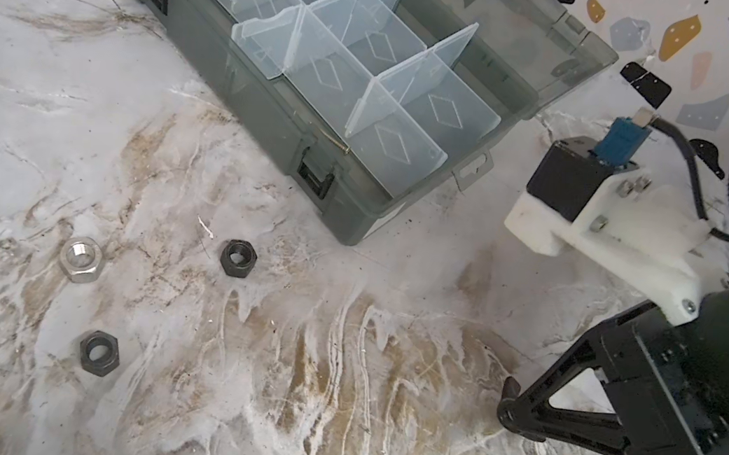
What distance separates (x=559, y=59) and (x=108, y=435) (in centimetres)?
53.0

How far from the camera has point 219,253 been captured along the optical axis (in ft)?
1.00

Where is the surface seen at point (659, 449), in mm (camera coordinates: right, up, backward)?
(116, -86, -217)

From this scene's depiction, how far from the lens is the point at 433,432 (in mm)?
301

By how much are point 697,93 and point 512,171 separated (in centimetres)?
29.3

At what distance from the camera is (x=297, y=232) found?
1.112ft

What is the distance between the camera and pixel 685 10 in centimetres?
63.8

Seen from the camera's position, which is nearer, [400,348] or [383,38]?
[400,348]

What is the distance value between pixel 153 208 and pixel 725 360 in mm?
294

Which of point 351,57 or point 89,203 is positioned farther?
point 351,57

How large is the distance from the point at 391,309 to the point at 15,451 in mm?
246

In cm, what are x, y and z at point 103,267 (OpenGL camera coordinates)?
(-15.9, -2.0, -26.4)

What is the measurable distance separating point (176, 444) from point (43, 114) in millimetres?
234

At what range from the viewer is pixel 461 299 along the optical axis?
1.200 ft

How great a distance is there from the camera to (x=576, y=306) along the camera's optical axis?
40.7 centimetres

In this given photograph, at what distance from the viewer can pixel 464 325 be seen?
0.35 m

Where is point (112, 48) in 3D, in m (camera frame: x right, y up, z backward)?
(-0.195, 0.130, -0.358)

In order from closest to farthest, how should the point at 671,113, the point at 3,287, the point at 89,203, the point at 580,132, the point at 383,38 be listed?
the point at 3,287, the point at 89,203, the point at 383,38, the point at 580,132, the point at 671,113

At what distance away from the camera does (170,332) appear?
26.1 cm

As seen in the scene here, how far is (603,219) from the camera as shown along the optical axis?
0.854 ft

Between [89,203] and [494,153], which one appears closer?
[89,203]

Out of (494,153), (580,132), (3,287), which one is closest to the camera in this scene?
(3,287)

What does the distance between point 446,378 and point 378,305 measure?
6.3 centimetres
